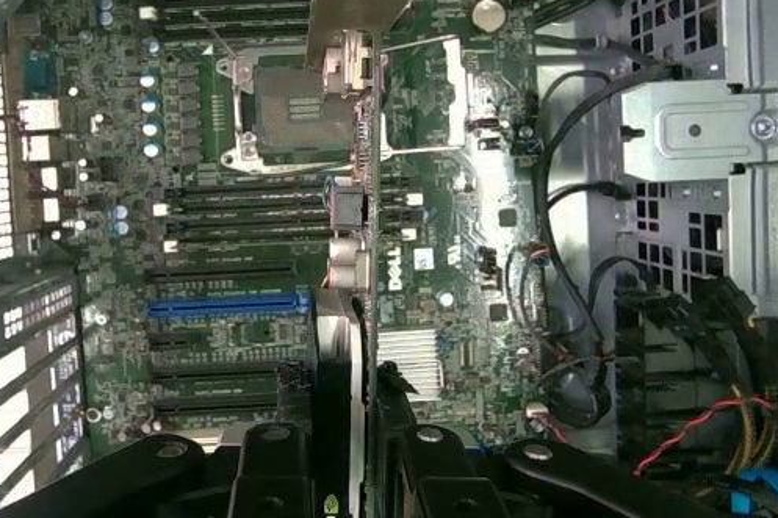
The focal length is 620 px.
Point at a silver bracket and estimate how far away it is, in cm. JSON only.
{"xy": [695, 130], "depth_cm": 29.6}
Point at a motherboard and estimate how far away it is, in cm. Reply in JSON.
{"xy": [191, 168], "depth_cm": 37.1}
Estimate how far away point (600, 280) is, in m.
0.356
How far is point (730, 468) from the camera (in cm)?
29.5
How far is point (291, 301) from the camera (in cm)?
37.1
